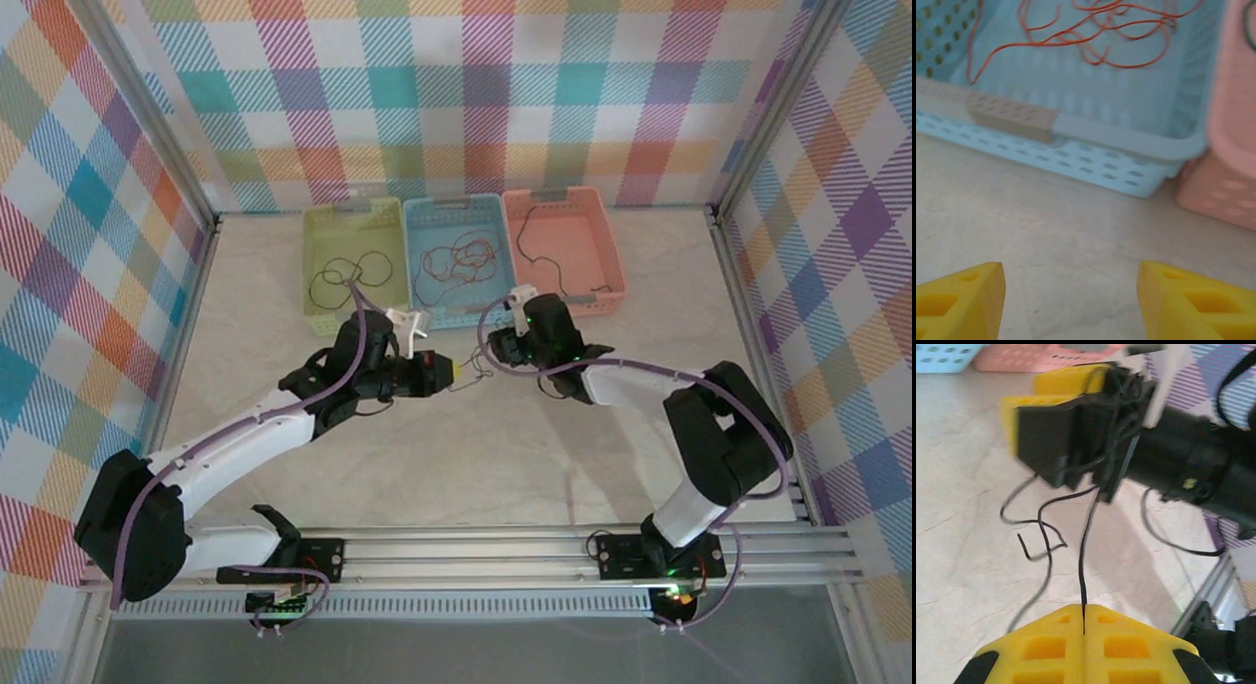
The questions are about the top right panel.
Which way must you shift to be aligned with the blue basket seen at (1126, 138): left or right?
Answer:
right
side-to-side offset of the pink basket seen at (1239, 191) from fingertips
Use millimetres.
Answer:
right: 82 mm
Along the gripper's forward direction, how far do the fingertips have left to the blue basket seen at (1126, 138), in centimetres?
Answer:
approximately 4.1 cm
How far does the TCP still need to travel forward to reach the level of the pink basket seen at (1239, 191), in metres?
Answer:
approximately 0.048 m
